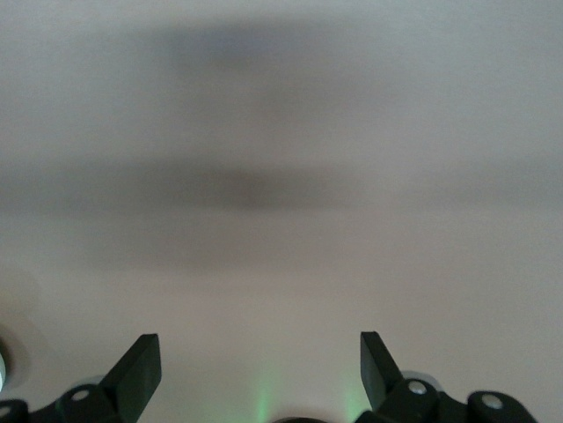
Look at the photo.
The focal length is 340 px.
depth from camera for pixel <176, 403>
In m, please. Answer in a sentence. It's 0.501 meters away.
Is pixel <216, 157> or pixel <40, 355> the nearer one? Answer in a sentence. Pixel <216, 157> is the nearer one.
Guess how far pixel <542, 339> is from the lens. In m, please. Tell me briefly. Looks like 0.360 meters.
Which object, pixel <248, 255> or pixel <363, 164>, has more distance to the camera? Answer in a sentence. Pixel <248, 255> lies farther out.
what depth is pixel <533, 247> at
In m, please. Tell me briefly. Somewhere near 0.302 meters.
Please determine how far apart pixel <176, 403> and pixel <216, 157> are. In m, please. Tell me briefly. Just about 0.405 meters.
